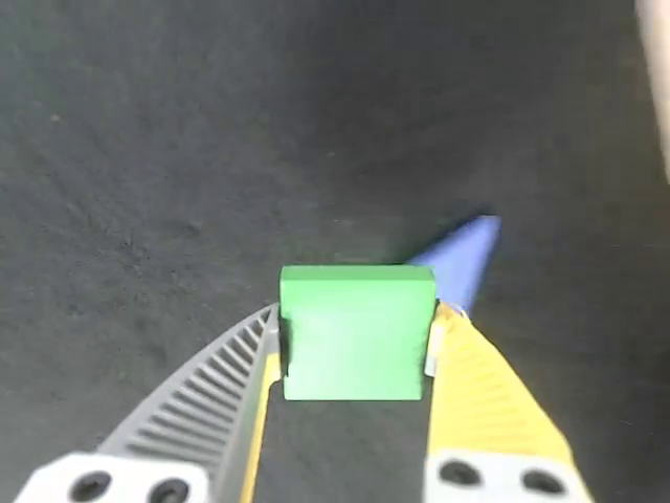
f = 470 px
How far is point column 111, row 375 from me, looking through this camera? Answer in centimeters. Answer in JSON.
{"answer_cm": 19.5}
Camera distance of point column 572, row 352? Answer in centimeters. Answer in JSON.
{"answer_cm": 18.7}
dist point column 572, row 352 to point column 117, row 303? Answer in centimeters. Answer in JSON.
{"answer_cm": 17.6}
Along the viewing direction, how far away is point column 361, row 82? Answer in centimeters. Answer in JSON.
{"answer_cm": 14.3}
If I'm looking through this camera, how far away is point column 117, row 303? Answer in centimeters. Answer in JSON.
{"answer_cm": 18.2}
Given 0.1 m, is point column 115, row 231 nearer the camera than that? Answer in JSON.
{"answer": false}
